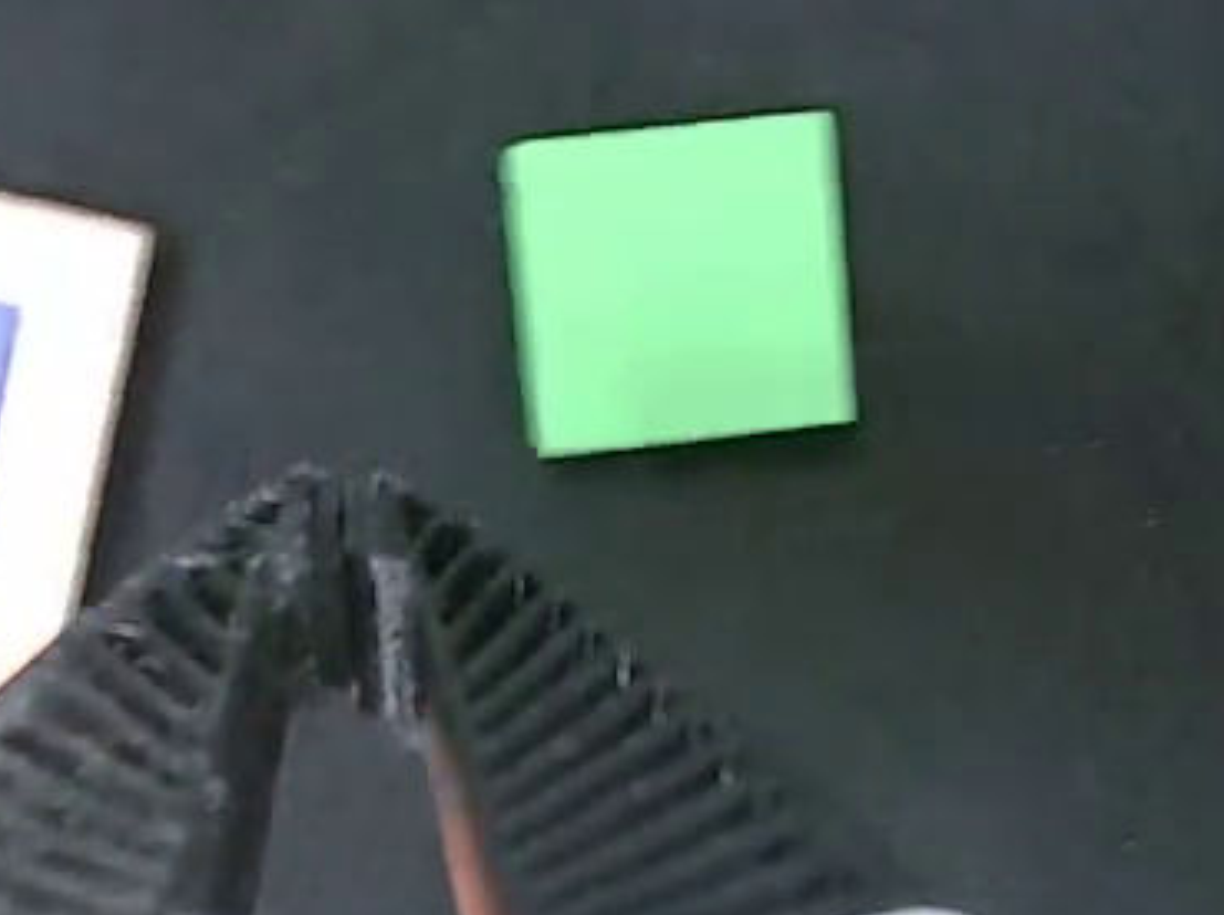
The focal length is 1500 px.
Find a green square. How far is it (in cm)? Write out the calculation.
Position in the image: (684, 280)
Opposite edges: (665, 126), (697, 443)
Apparent span = √((697 - 665)² + (443 - 126)²) = 319 px
True span ≈ 3.6 cm
Depth = focal length · true span / apparent span = 1500 · 3.6 / 319 = 16.9 cm
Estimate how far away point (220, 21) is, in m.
0.175
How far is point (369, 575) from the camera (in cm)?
11.6
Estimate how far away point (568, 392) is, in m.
0.170
